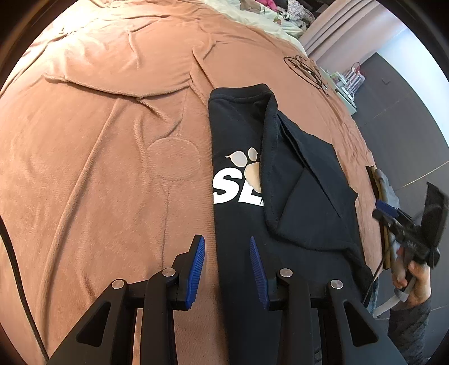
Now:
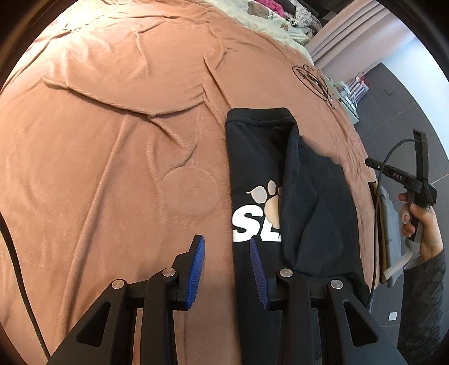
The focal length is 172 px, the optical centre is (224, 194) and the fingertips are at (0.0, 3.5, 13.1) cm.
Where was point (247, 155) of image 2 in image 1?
[227, 126]
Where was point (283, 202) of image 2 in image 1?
[262, 167]
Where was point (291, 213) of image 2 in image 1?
[274, 179]
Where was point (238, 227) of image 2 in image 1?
[218, 189]
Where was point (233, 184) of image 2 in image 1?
[214, 152]
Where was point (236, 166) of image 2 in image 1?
[217, 136]
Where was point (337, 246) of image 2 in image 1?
[329, 217]
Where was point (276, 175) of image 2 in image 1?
[258, 145]
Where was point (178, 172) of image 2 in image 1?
[162, 142]
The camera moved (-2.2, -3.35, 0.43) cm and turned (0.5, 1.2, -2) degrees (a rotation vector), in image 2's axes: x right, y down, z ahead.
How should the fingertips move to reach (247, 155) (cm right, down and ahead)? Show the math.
In image 1: (227, 126)
Lens distortion: too large to triangulate
Estimated depth: about 18.1 cm
Right of the camera = (x - centre x) * depth / focal length = (247 - 224) * 18.1 / 172 = 2.4 cm
Down from the camera = (y - centre y) * depth / focal length = (155 - 194) * 18.1 / 172 = -4.1 cm
From the fingertips = (right, down, depth) - fingertips = (2.4, -4.1, 18.1) - (0.0, 3.5, 13.1) = (2.4, -7.6, 5.0) cm
Would the fingertips close on that exact spot? no
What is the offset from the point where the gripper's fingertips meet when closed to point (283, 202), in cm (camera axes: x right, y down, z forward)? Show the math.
In image 1: (262, 167)
Lens distortion: small
Without the rotation = (262, 167) rotated by (-0.5, -1.2, 2) degrees = (259, 170)
Shift in y = 170 - 202 = -32 px
Pixels from centre = 170 - 194 = -24 px
Depth = (focal length * move down - pixels from centre * move ahead) / shift = (172 * (-3.35) - (-24) * 0.43) / (-32) = (-576.2 - (-10.32)) / (-32) = -565.88 / (-32) = 17.7 cm
Right of the camera: about 6.3 cm
Down from the camera: about 0.9 cm
From the fingertips = (right, down, depth) - fingertips = (6.3, 0.9, 17.7) - (0.0, 3.5, 13.1) = (6.3, -2.6, 4.6) cm
Would the fingertips close on that exact spot? no
